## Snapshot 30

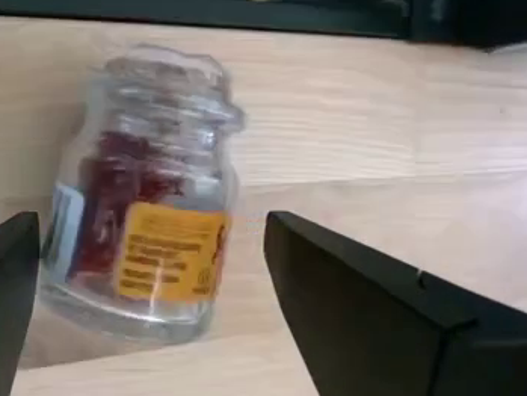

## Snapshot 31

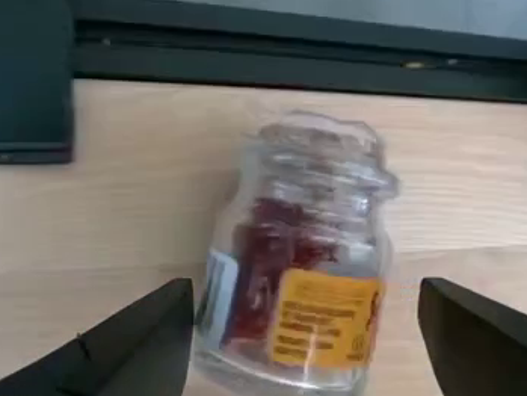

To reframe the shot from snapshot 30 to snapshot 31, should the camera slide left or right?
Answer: left
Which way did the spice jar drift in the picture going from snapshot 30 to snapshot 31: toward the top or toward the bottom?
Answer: toward the bottom
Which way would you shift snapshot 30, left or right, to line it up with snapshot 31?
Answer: right
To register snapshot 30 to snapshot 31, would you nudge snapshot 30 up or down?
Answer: down
